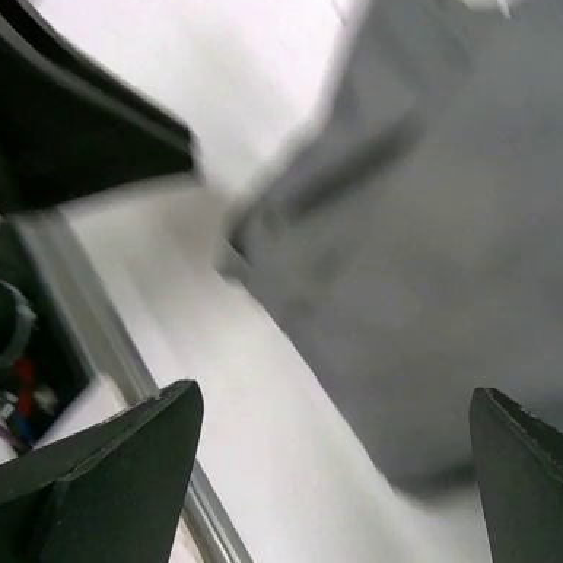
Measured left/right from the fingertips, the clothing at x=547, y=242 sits 10.1cm to the right.
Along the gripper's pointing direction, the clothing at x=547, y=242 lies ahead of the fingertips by 13.7cm.
